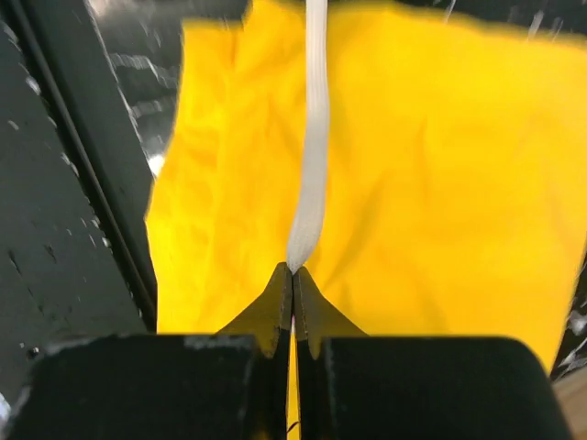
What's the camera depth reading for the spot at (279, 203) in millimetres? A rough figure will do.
199
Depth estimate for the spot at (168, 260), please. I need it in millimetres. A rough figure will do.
199
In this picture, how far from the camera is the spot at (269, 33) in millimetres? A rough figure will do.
171
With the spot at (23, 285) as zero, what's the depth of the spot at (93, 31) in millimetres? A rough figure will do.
-35
